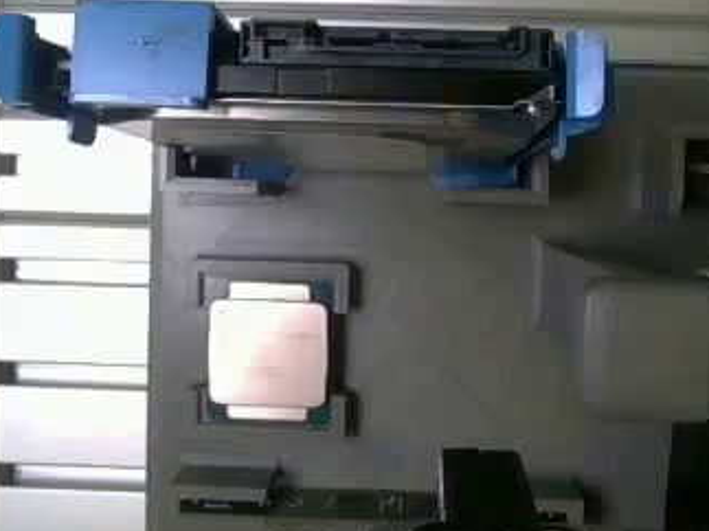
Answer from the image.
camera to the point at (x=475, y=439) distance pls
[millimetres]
317
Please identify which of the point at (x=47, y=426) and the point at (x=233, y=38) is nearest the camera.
point at (x=233, y=38)
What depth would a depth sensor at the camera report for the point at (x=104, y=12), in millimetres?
163
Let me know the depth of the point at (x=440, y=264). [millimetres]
313
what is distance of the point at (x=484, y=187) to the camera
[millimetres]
293
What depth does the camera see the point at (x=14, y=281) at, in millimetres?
337
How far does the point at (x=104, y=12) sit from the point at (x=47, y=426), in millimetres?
219
